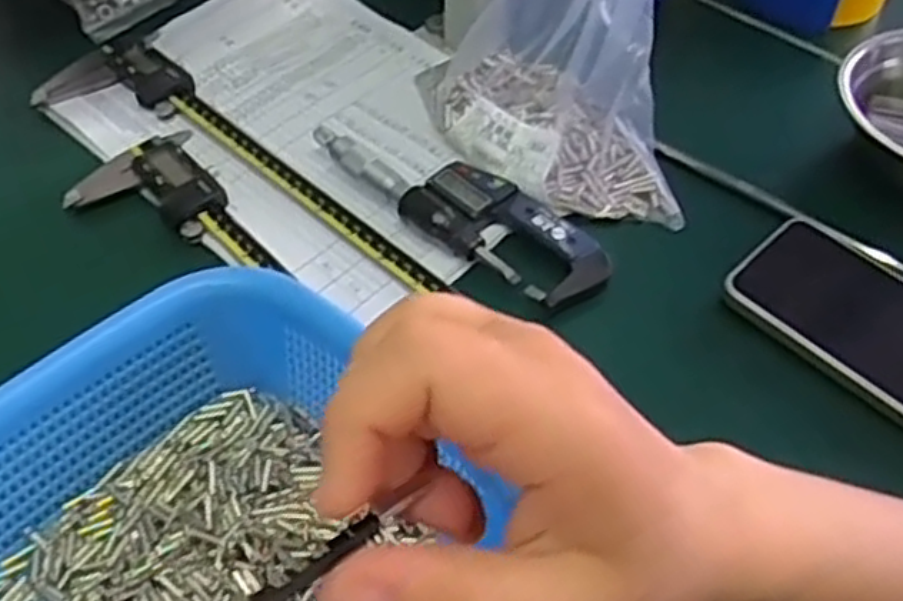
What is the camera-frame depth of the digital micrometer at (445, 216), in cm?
52.4
